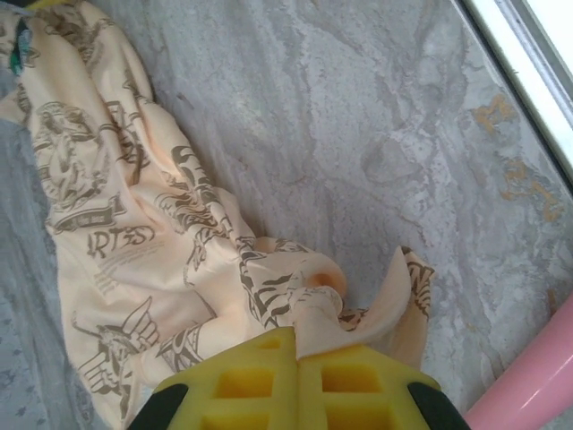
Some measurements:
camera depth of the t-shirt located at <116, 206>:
0.315 meters
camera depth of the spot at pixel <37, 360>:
0.519 meters
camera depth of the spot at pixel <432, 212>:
0.206 meters
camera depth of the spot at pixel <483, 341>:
0.200 meters
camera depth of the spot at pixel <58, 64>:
0.328 meters
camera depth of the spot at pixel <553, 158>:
0.173 meters
